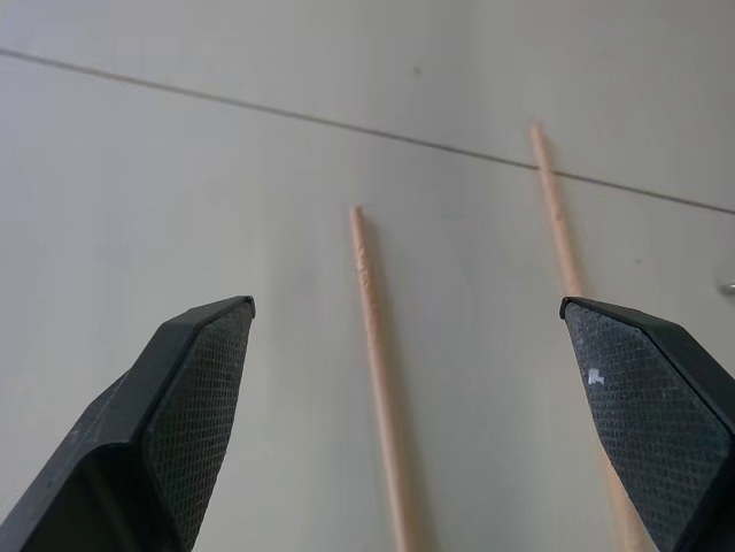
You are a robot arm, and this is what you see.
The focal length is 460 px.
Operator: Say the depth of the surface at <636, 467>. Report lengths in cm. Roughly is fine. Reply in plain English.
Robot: Roughly 8 cm.
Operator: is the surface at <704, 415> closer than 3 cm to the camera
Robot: no
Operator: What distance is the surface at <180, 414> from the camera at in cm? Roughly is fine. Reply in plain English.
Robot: 7 cm, roughly.
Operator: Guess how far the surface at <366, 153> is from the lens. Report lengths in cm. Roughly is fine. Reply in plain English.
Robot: Roughly 19 cm.
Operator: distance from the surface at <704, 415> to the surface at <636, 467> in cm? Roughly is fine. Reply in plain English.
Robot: 2 cm
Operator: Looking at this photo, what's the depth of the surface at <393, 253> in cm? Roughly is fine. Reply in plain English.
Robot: I'd estimate 18 cm.
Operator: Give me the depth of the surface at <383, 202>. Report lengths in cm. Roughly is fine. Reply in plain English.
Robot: Close to 18 cm.
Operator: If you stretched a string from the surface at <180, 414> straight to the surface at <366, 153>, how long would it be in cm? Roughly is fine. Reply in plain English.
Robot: Approximately 14 cm.
